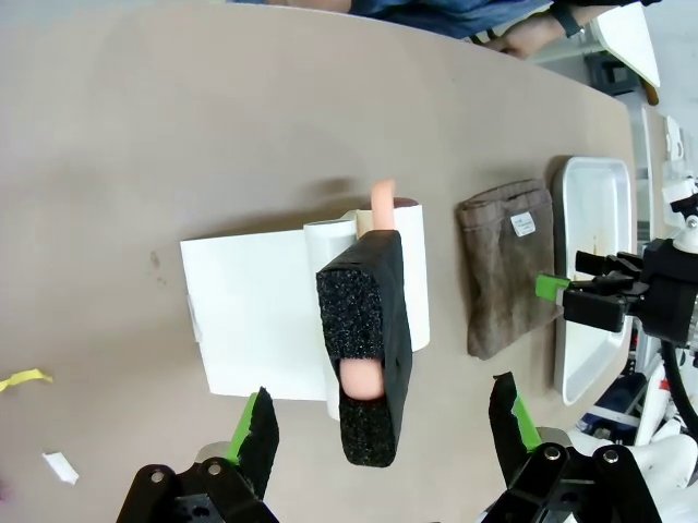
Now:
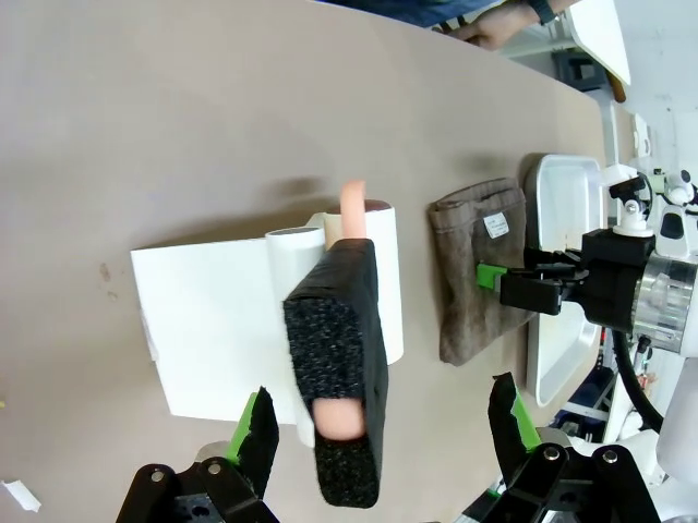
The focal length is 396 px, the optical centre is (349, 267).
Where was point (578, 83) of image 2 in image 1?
[610, 86]
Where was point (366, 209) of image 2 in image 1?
[395, 205]
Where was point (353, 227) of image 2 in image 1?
[382, 220]
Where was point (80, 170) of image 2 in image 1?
[133, 168]
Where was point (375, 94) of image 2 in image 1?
[405, 100]
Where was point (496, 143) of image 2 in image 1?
[523, 145]
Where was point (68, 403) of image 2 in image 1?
[115, 379]
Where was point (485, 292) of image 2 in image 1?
[513, 290]
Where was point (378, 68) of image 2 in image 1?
[407, 75]
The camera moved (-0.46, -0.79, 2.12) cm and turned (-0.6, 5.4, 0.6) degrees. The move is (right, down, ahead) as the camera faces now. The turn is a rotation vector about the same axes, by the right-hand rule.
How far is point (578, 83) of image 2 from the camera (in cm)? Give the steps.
Same point in image 1: (610, 86)
Lens distortion: too large to triangulate
Estimated depth: about 254.8 cm
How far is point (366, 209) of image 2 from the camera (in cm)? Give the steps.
Same point in image 1: (395, 205)
Lens distortion: small
Without the rotation = (395, 205) rotated by (0.6, -5.4, -0.6) degrees = (357, 201)
Shift in x = 357 - 366 = -9 px, too small to triangulate
Estimated depth: about 23.3 cm
